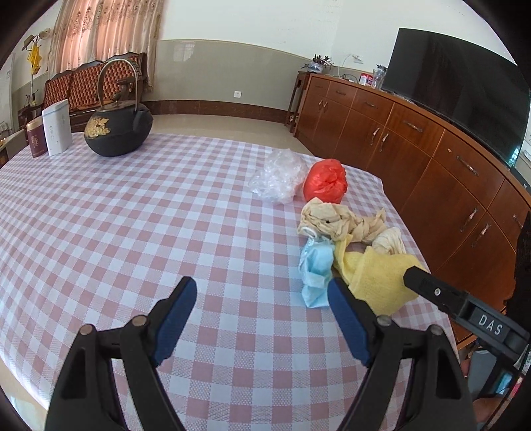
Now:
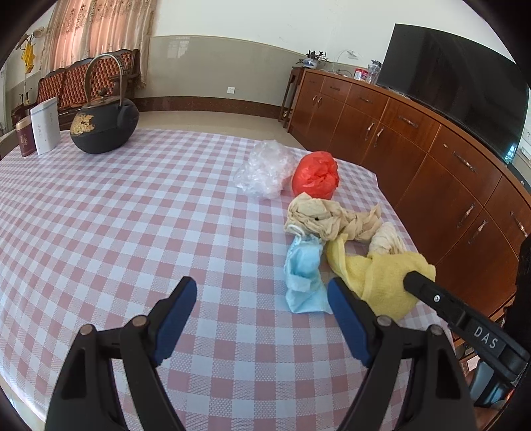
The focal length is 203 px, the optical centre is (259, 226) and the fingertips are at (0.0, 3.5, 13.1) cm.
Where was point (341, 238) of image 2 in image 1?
[345, 240]
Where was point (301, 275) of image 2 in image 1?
[316, 273]
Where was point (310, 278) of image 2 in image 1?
[324, 275]
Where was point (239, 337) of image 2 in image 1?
[259, 330]
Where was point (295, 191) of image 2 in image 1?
[306, 197]
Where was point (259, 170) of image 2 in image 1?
[274, 177]
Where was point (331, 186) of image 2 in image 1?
[339, 191]
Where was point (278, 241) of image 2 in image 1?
[292, 243]
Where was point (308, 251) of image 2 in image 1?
[322, 250]
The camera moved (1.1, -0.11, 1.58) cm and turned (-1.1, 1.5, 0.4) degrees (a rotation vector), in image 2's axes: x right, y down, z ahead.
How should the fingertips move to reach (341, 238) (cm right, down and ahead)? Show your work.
In image 1: (345, 240)
Lens distortion: small
Corrected for the turn = (345, 240) rotated by (1.1, -1.5, -0.4) degrees = (339, 235)
Parallax in y = 235 - 238 = -3 px, too small to triangulate
Depth ≈ 17.9 cm
Right of the camera ≈ 7.6 cm
Down from the camera ≈ 1.2 cm
From the fingertips = (right, down, depth) - fingertips = (7.6, 1.2, 17.9) - (0.0, 3.5, 13.1) = (7.6, -2.3, 4.8) cm
Is that point where the fingertips would close? no
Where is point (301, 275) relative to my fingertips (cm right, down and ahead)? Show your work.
In image 1: (316, 273)
Lens distortion: small
Corrected for the turn = (316, 273) rotated by (1.1, -1.5, -0.4) degrees = (310, 268)
Parallax in x = 310 - 301 = 9 px, too small to triangulate
Depth ≈ 14.4 cm
Right of the camera ≈ 3.1 cm
Down from the camera ≈ 3.6 cm
From the fingertips = (right, down, depth) - fingertips = (3.1, 3.6, 14.4) - (0.0, 3.5, 13.1) = (3.1, 0.1, 1.3) cm
Is that point where the fingertips would close? maybe
